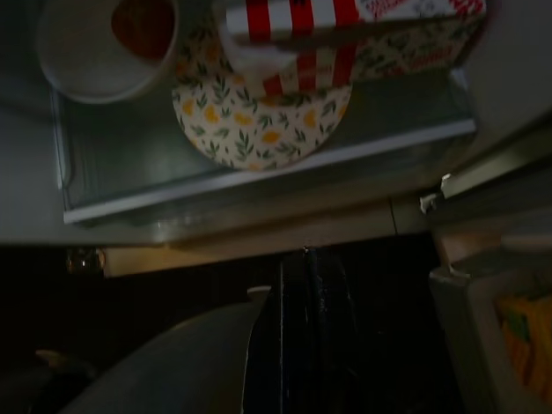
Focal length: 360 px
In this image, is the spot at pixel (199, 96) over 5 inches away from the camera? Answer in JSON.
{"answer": true}
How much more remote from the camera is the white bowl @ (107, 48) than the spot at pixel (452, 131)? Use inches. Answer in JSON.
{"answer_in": 1.8}
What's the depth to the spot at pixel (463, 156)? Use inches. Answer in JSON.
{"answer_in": 12.6}
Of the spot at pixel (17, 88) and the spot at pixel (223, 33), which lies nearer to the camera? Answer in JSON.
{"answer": "spot at pixel (223, 33)"}
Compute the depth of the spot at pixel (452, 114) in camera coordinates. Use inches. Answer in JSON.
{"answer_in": 10.9}
